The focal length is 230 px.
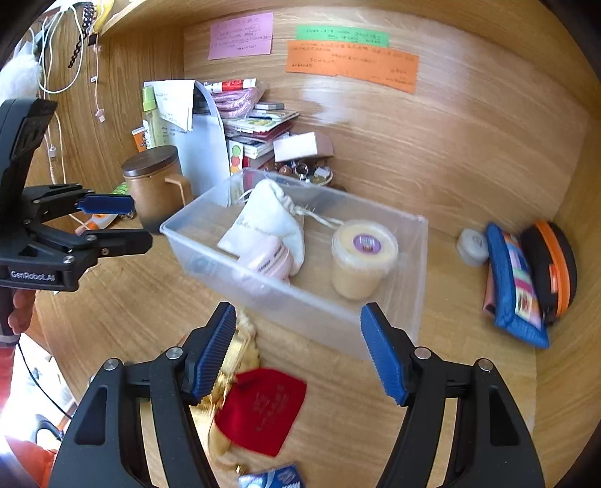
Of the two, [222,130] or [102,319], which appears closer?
[102,319]

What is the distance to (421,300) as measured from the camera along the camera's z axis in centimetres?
15.7

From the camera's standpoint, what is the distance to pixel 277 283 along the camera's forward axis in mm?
167

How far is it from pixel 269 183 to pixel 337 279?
136mm

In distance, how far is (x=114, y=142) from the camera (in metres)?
0.291

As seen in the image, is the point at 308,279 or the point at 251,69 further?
the point at 251,69

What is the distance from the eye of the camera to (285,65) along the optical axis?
11.33 inches

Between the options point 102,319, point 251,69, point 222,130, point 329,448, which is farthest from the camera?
point 251,69

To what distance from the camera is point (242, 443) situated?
0.121 metres

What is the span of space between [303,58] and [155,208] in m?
0.316

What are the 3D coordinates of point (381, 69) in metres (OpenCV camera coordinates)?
(0.119, -0.254, 0.235)

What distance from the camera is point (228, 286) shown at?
210mm

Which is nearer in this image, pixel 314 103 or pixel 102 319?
pixel 102 319

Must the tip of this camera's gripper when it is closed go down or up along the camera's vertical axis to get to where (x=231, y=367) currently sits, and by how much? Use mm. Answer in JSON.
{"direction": "down", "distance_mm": 55}

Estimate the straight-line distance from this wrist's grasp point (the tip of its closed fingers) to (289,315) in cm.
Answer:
6.5

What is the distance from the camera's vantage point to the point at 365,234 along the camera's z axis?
8.71 inches

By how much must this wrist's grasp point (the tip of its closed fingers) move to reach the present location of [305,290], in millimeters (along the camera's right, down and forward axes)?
(9, 7, 122)

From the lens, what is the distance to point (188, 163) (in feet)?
1.145

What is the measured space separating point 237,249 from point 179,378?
0.713ft

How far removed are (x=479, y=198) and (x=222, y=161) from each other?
403mm

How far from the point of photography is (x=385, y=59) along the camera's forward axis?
222mm

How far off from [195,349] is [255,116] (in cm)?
33.1

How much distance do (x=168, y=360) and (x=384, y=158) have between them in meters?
0.362

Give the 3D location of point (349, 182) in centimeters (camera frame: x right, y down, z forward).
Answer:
(8.9, -11.5, 37.4)

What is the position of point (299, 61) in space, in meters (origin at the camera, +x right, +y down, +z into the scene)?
(0.004, -0.297, 0.276)

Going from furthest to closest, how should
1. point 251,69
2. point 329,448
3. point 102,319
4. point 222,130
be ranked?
point 251,69 > point 222,130 > point 102,319 > point 329,448

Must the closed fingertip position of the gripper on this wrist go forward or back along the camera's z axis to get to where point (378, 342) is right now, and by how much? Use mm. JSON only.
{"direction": "back", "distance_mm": 43}
